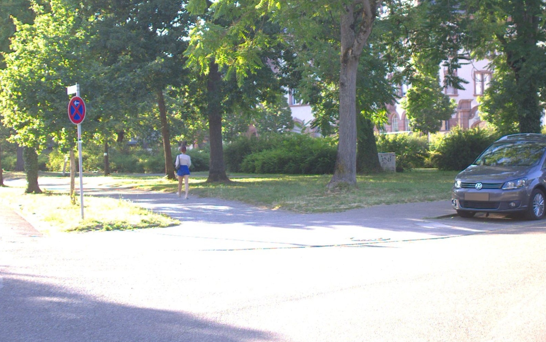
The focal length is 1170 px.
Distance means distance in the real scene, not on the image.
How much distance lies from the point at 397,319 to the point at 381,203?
16340 millimetres

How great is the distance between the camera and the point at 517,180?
22.6 m

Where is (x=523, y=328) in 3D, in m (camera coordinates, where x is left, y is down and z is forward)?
(-2.05, 1.27, 9.60)

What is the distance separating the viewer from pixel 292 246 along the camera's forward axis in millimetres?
19089

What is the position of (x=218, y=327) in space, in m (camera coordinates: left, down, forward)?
(0.46, 1.30, 9.85)

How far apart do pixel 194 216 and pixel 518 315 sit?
1653 centimetres

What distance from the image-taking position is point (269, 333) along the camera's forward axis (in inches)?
374

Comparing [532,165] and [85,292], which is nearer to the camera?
[85,292]

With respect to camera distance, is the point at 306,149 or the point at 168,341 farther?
the point at 306,149

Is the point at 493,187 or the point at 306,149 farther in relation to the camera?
the point at 306,149

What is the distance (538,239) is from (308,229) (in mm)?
5004

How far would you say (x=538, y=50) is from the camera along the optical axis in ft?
150

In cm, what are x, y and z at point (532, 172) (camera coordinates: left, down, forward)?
(-506, 3, 2288)

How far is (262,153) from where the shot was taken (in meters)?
64.6

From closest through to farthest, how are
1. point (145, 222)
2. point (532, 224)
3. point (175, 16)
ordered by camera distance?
1. point (532, 224)
2. point (145, 222)
3. point (175, 16)

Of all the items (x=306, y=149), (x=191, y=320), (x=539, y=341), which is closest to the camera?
(x=539, y=341)

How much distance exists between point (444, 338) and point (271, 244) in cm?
1055

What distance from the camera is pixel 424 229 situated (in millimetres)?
21188

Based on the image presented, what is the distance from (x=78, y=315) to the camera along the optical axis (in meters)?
10.5

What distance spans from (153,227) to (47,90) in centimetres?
921

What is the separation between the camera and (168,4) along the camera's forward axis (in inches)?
1643

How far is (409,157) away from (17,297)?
149 feet

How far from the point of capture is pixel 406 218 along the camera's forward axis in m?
23.1
